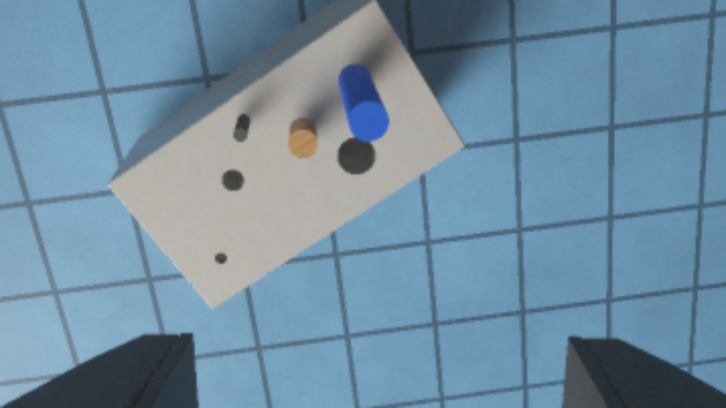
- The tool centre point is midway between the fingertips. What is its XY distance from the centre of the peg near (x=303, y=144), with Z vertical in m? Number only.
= 0.014
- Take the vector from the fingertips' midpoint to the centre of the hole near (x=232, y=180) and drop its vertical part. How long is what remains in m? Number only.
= 0.045
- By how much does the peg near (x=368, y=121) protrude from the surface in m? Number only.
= 0.061
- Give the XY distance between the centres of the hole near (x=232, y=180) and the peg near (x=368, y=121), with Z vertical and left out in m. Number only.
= 0.056
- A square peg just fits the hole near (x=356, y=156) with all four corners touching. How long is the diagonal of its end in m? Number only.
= 0.014
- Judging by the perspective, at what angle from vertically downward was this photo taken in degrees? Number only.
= 19
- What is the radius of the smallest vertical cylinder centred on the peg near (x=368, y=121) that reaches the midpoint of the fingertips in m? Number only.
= 0.011
